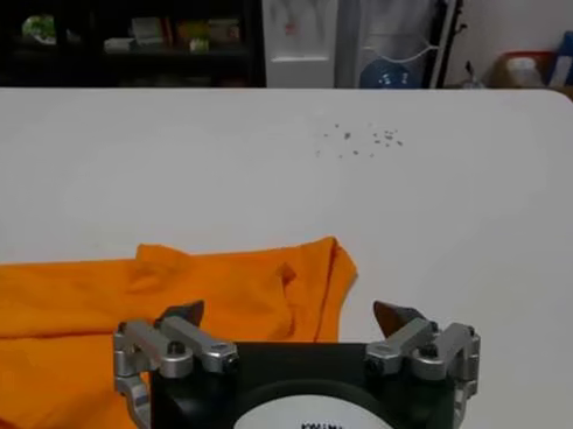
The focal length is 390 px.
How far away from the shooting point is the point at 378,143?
51.9 centimetres

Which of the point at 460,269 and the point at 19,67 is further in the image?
the point at 19,67

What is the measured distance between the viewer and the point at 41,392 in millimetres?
269

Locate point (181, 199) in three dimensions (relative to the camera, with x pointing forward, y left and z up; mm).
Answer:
(441, 121, 17)

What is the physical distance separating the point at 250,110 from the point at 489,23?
5.580 feet

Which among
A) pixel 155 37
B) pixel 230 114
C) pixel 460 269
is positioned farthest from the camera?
pixel 155 37

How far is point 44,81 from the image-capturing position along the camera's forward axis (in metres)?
1.383

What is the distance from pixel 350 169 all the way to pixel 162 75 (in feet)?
5.901

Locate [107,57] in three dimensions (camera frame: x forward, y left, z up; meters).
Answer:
(1.736, 0.819, 0.718)

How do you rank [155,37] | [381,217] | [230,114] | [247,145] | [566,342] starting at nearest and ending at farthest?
1. [566,342]
2. [381,217]
3. [247,145]
4. [230,114]
5. [155,37]

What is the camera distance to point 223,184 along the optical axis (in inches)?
18.19

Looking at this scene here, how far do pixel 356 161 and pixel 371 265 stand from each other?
16.9 centimetres

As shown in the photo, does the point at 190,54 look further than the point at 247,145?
Yes

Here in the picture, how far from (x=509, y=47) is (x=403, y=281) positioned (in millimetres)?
1963

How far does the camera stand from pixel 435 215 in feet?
1.360

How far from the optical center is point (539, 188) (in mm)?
443

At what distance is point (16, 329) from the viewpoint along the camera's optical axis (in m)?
0.305

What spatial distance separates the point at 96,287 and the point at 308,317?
19.3 cm

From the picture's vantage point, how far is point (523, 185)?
0.447 metres

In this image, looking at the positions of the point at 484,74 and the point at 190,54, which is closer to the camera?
the point at 190,54

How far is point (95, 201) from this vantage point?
444mm

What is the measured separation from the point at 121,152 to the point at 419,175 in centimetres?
39.0

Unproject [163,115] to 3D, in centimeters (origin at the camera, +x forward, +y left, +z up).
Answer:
(59.4, 19.1, 15.3)
